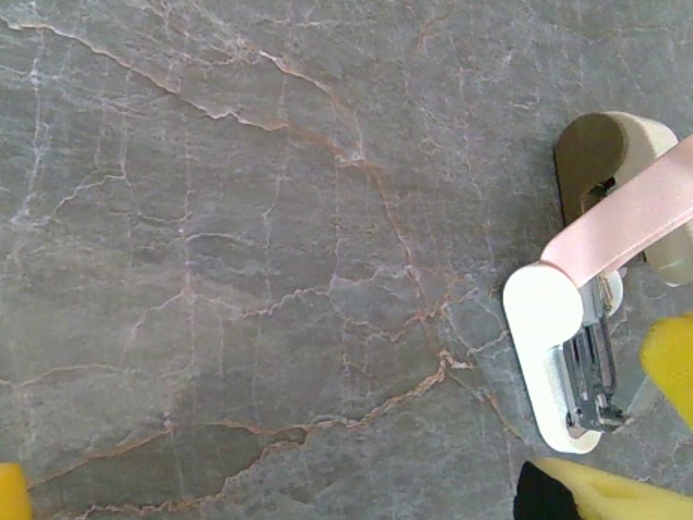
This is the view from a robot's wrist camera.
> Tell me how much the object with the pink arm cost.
The photo can't show its price.
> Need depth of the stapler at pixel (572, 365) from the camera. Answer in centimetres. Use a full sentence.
From the viewpoint of this photo, the stapler at pixel (572, 365) is 19 cm away.
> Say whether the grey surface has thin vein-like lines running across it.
Yes, thin vein-like lines run across the grey surface.
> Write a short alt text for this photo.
A white, pink and beige stapler-like device lies on a veined grey surface, with yellow gripper parts at the edges.
